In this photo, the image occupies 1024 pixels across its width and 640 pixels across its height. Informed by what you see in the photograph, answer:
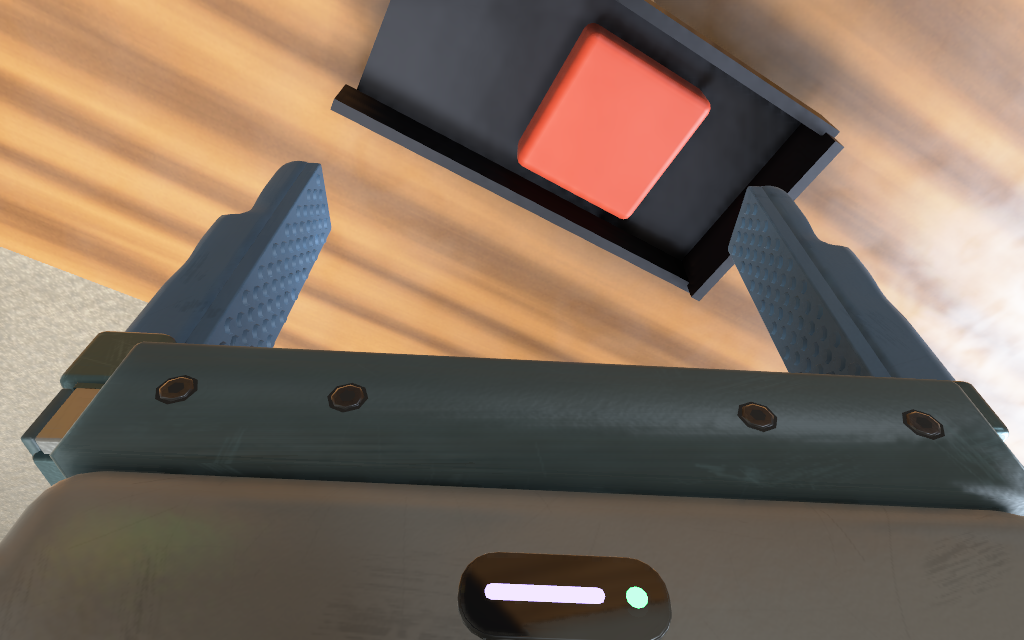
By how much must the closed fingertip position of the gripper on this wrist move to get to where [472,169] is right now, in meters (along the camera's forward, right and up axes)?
(0.101, -0.023, 0.036)

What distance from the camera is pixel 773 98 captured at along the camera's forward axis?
24.0cm

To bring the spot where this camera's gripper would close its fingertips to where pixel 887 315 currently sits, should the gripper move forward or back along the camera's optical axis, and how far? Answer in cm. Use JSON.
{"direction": "back", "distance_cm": 4.9}

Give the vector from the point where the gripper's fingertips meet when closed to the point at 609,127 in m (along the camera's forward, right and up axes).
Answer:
(0.086, 0.035, 0.050)

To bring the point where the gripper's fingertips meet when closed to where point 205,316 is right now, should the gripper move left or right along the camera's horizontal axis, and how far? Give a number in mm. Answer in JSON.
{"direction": "left", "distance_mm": 59}

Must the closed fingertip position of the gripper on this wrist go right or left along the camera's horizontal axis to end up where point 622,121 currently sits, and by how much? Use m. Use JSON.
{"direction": "right", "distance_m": 0.040}

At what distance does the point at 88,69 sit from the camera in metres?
0.27

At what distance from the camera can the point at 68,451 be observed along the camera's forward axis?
0.06m

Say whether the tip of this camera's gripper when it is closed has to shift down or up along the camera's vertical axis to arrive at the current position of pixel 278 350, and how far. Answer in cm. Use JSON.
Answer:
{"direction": "down", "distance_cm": 3.5}

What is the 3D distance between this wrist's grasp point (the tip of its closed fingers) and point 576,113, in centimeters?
10.1

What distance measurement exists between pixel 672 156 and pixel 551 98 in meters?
0.06

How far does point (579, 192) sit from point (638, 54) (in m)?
0.06

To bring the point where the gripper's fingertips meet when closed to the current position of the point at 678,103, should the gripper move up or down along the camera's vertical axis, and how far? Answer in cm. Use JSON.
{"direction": "up", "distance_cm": 5.7}

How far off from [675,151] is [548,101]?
0.191 ft

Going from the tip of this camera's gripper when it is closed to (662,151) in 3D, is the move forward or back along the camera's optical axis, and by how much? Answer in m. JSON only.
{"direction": "forward", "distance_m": 0.092}

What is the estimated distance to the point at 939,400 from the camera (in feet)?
0.25

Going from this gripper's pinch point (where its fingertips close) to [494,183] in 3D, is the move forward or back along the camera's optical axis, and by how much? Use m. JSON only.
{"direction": "forward", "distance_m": 0.105}

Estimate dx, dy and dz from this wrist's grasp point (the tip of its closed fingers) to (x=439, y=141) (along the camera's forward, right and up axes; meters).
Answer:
(0.105, -0.038, 0.049)

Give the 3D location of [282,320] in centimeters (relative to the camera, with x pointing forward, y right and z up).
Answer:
(13.1, -5.1, 0.0)

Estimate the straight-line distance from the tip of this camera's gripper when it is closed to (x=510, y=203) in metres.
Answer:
0.15
